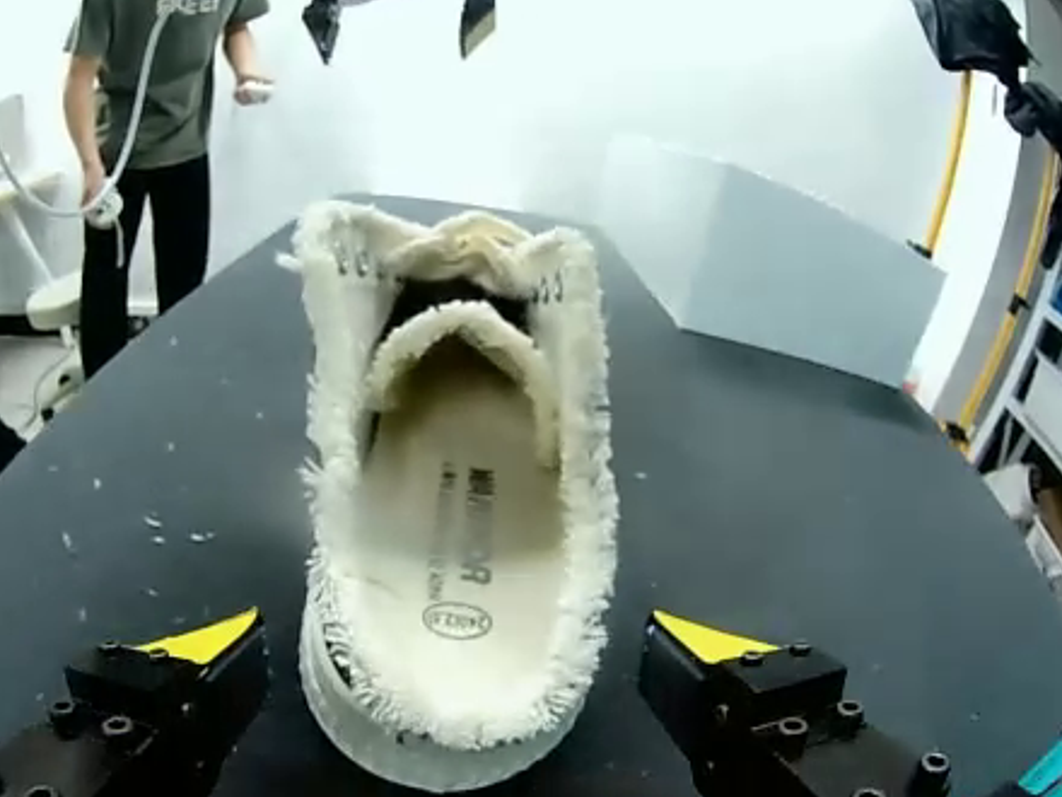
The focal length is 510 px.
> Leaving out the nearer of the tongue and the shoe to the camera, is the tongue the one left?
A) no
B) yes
B
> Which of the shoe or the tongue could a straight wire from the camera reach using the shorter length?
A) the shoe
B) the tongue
A
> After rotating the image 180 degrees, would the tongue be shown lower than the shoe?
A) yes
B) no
A
